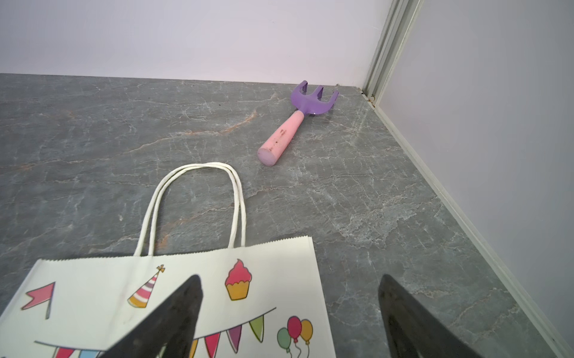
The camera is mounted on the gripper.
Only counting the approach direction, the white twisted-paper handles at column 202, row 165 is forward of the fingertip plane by 15.7 cm.
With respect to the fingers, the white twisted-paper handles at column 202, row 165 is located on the left.
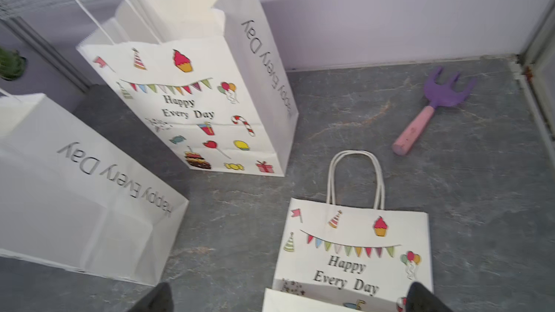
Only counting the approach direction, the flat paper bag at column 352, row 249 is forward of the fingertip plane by 21.4 cm.
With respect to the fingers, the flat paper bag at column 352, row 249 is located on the right.
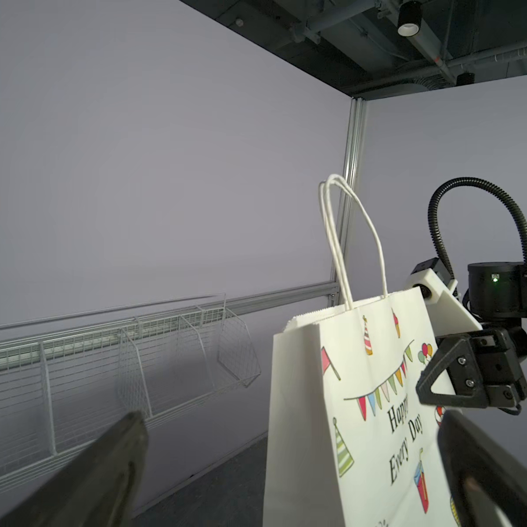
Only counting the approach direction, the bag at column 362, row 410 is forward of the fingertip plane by 6.4 cm.
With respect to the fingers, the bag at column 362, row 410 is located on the right.
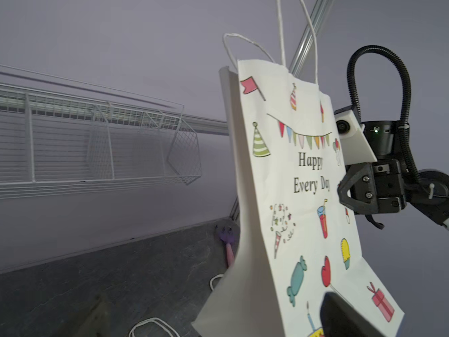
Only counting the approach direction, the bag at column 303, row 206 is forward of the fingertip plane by 10.6 cm.
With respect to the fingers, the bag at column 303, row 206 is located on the right.
